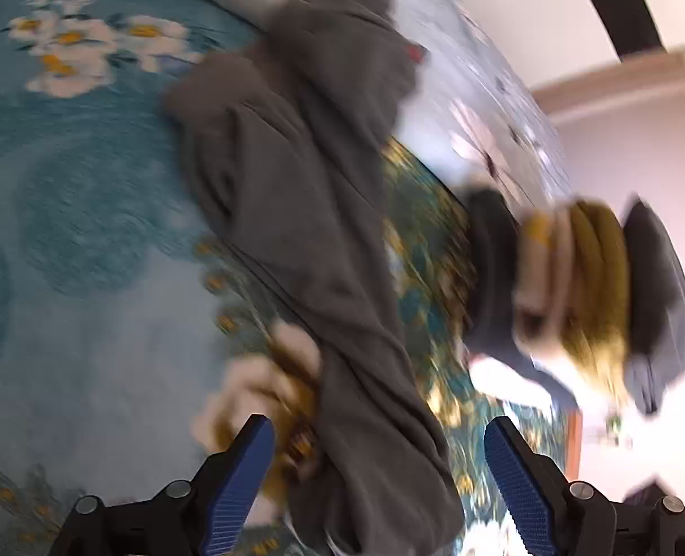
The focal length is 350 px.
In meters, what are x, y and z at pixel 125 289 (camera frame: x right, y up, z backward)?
(-0.141, -0.003, -0.195)

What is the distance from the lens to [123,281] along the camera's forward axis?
19.5cm

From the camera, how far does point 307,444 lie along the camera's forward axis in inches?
9.07

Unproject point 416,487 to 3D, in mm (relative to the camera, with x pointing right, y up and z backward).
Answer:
(51, -150, -214)

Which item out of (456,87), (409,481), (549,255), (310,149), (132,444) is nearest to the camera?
(132,444)

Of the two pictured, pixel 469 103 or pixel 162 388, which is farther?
pixel 469 103

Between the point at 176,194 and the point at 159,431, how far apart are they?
0.17 m

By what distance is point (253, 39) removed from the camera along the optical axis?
30.5 centimetres

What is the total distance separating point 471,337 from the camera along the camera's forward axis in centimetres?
32.8

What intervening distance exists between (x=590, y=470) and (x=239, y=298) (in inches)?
77.62

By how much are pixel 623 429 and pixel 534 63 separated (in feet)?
6.28

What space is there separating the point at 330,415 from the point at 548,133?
1.45m

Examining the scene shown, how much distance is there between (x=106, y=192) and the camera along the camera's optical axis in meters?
0.20

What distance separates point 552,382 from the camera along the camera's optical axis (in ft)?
1.11

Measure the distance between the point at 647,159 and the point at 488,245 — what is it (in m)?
2.58

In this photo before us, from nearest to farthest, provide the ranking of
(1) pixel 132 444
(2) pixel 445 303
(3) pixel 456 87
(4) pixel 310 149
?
(1) pixel 132 444
(4) pixel 310 149
(2) pixel 445 303
(3) pixel 456 87

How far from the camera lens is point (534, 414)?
1.734 feet

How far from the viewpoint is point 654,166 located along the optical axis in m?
1.64

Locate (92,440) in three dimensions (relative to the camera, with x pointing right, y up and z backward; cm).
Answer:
(-15.6, -9.0, -15.4)

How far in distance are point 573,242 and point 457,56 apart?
58.5 centimetres

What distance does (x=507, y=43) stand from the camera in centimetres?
122.7

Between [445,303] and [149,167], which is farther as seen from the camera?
[445,303]

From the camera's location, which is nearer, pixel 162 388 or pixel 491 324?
pixel 162 388
